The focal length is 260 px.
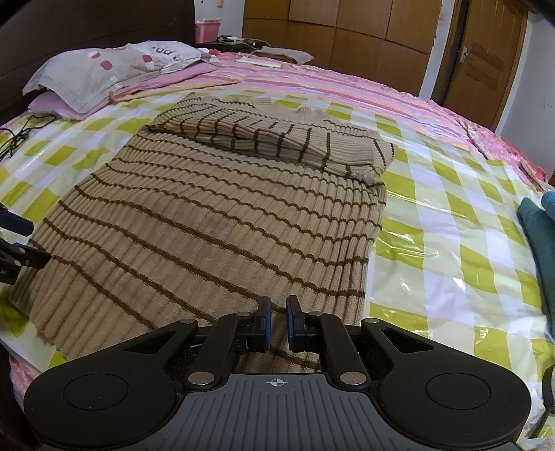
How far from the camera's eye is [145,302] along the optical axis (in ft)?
0.552

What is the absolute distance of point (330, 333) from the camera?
8.1 centimetres

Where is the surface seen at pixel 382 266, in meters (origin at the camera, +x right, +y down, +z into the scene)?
(0.096, 0.024, 0.224)

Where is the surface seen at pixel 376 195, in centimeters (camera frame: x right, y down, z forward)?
(11.0, -5.1, 27.3)

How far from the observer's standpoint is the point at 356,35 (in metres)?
1.586

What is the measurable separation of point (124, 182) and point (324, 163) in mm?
243

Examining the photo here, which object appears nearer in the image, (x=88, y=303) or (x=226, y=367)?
(x=226, y=367)

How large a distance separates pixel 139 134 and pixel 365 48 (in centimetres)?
217.1

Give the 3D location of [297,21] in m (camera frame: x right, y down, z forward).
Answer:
(0.168, -1.870, 1.620)

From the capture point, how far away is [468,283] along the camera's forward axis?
0.218m

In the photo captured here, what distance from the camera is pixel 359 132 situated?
0.398 meters

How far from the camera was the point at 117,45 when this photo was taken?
27.19 inches

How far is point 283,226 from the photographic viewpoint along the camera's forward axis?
0.225 m

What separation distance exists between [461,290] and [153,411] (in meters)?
0.271

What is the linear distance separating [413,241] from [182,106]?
39.7 cm

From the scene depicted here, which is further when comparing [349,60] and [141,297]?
[349,60]

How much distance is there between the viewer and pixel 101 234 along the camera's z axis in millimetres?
200

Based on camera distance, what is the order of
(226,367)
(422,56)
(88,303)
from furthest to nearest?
1. (422,56)
2. (88,303)
3. (226,367)

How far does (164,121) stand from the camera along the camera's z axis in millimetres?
338

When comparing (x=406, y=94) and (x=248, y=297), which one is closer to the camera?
(x=248, y=297)

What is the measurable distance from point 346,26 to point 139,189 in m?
2.276

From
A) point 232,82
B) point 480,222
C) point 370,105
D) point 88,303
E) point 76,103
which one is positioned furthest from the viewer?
point 232,82

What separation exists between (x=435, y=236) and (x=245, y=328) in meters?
0.255
